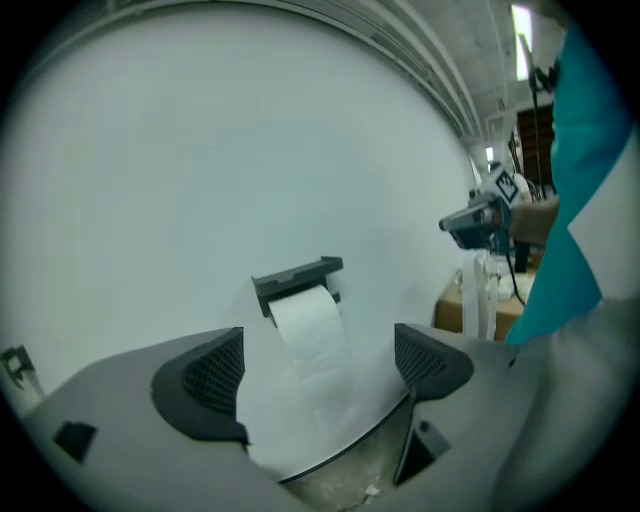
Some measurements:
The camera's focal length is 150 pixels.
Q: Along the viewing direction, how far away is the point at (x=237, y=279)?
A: 270mm
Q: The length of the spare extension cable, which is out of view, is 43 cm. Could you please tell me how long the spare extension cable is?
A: The spare extension cable is 43 cm long.
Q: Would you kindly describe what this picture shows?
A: A fisheye view shows a gripper with two dark ridged fingertips facing a white wall, where a dark holder has white paper hanging from it, with a teal item and a cluttered work area to the right.
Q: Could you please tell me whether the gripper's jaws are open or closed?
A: They are open.
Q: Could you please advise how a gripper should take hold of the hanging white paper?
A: Pinch it gently near its loose end.
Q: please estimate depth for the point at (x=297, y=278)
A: 240mm
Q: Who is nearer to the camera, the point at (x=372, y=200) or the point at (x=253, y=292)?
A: the point at (x=253, y=292)
